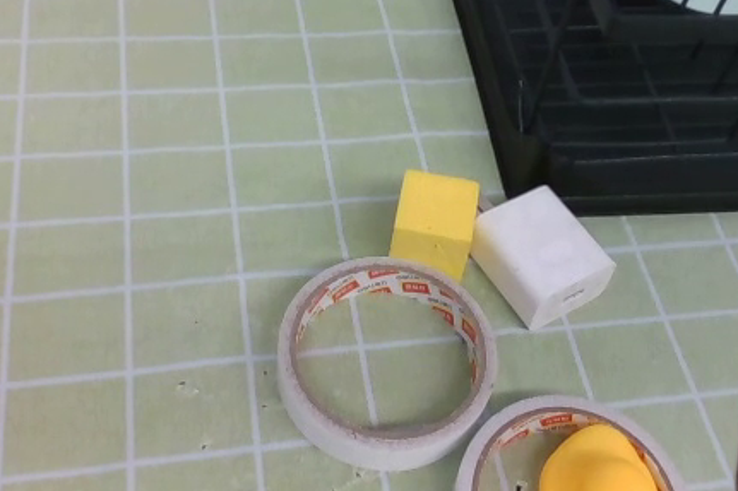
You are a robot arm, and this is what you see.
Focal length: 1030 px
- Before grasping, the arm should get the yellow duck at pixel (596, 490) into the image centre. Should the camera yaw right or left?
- Right.
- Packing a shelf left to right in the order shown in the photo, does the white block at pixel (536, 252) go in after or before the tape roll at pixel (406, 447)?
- After.
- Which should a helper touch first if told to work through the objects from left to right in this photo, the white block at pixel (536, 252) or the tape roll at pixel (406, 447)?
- The tape roll.
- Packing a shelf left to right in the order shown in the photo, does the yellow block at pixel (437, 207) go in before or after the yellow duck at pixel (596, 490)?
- Before.
